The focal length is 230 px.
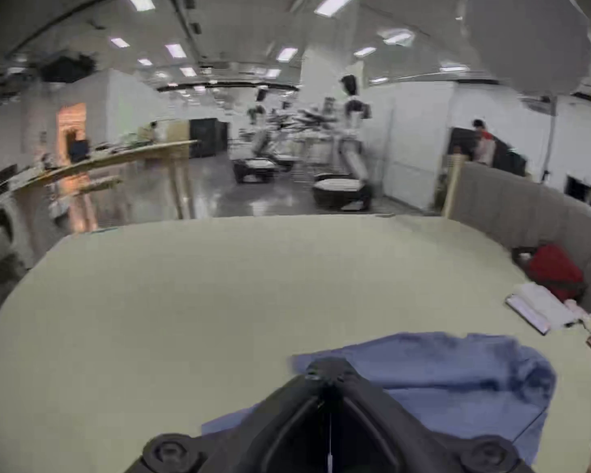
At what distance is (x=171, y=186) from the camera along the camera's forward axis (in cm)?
150.6

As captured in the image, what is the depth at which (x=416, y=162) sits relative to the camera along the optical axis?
8.599 ft

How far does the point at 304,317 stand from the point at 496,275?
66.5 cm

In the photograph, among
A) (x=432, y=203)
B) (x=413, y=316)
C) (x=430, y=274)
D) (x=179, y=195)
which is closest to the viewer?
(x=413, y=316)

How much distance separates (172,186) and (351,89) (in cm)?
199.7

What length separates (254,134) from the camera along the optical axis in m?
3.384

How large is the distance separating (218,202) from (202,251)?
2192mm

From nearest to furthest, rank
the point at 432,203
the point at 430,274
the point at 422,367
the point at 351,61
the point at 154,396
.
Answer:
the point at 154,396
the point at 422,367
the point at 430,274
the point at 432,203
the point at 351,61

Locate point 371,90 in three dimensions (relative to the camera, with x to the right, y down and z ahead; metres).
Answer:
(1.151, -2.471, 3.220)

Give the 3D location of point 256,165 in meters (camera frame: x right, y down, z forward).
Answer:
(-0.616, -1.090, 3.455)

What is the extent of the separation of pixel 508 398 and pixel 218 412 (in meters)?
0.448

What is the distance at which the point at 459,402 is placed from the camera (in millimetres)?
215

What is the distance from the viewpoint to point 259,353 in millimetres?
325

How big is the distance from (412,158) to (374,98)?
4.430 ft

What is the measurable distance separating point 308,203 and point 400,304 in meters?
2.351

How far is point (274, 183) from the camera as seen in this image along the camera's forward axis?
3678 millimetres

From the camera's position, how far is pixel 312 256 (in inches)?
24.50

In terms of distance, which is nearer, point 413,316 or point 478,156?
point 413,316

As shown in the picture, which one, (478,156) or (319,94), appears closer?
(478,156)

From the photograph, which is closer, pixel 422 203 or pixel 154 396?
pixel 154 396

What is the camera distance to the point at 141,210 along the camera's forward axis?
2384 millimetres

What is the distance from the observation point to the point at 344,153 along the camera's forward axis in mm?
2403

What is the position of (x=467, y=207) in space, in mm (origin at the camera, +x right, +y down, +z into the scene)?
(875, -172, 950)
